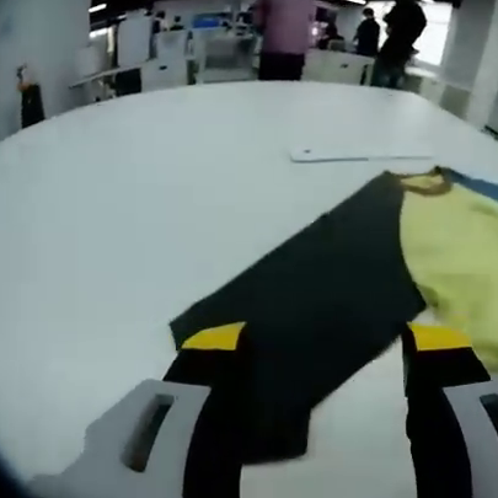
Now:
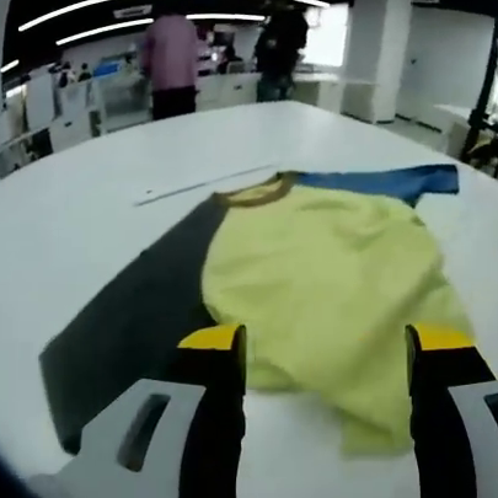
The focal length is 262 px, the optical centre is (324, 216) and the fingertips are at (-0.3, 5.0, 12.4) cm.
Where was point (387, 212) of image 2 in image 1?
out of view
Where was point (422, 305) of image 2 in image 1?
out of view
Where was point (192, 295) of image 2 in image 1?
[398, 271]
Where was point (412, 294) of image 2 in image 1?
out of view
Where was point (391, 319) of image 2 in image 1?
out of view
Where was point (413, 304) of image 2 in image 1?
out of view
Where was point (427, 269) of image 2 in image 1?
out of view
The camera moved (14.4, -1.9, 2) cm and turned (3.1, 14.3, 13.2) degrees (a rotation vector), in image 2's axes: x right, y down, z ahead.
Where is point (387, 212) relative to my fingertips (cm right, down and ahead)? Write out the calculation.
Match in image 1: out of view, so can't triangulate
Estimated depth ~ 36.9 cm
Right of the camera ~ 9.2 cm
Down from the camera ~ -0.6 cm
From the fingertips = (right, down, depth) - fingertips = (9.2, -0.6, 36.9) - (-0.3, 5.0, 12.4) = (9.5, -5.6, 24.5) cm
Between the fingers? no
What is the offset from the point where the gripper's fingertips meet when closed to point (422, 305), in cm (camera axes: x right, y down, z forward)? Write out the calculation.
Match in image 1: out of view, so can't triangulate
Estimated depth ~ 18.0 cm
Right of the camera ~ 7.4 cm
Down from the camera ~ 6.7 cm
From the fingertips = (right, down, depth) - fingertips = (7.4, 6.7, 18.0) - (-0.3, 5.0, 12.4) = (7.7, 1.7, 5.6) cm
Between the fingers? no
